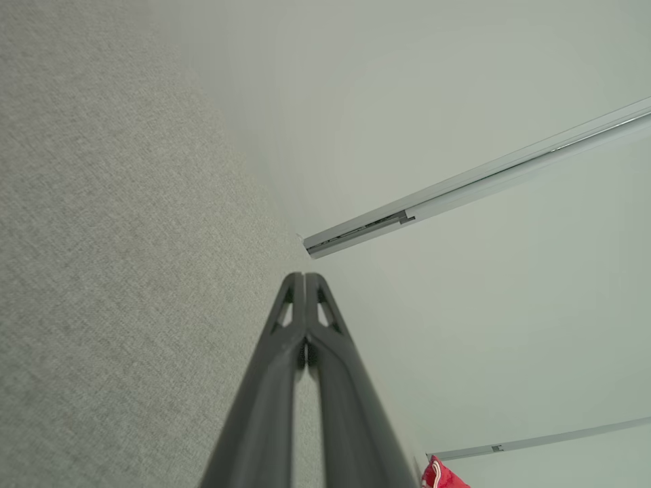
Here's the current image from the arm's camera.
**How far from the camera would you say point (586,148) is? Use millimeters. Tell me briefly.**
Along the camera's viewing axis, point (586,148) is 670 mm out.

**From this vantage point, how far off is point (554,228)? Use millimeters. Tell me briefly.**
From the lens, point (554,228) is about 770 mm away.

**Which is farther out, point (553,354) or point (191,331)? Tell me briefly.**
Between point (553,354) and point (191,331), the one lying at greater depth is point (553,354).

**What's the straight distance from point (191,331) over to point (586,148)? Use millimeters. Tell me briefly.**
The Euclidean distance from point (191,331) to point (586,148) measures 801 mm.

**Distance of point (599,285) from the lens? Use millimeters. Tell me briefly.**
Measured from the camera, point (599,285) is 834 mm away.

